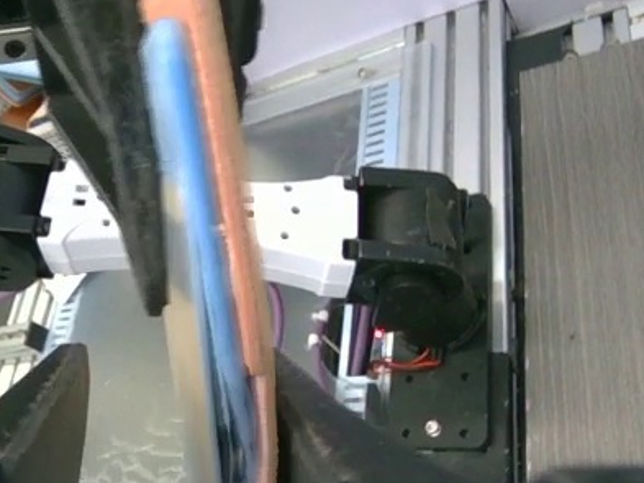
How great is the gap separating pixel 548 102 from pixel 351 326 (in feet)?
0.768

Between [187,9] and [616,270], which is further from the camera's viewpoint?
[616,270]

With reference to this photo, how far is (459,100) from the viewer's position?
649 millimetres

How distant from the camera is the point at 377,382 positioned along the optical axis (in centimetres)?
54.3

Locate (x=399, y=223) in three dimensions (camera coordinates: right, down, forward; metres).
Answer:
(0.043, -0.010, 0.434)

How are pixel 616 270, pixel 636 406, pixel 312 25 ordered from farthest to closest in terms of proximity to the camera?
pixel 312 25
pixel 616 270
pixel 636 406

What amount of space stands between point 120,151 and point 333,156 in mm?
558

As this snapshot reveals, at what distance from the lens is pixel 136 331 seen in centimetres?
70.1

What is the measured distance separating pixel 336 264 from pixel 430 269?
0.053 metres

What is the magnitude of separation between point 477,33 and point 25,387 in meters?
0.634

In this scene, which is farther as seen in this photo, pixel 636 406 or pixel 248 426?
pixel 636 406

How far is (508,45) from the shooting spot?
2.213 ft

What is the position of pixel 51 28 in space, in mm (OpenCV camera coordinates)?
(-65, -51, 163)

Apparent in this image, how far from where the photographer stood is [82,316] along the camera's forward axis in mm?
755

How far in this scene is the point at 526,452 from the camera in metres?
0.481

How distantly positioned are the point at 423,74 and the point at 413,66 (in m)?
0.018

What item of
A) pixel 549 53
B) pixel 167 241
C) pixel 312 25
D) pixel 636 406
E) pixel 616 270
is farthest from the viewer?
pixel 312 25

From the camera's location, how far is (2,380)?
0.769 meters

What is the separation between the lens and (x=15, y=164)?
417mm

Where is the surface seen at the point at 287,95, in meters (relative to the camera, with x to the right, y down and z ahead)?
(-0.039, -0.154, 0.766)

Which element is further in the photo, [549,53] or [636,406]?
[549,53]

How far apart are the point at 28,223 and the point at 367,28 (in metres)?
0.442

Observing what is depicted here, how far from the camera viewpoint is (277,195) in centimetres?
43.9
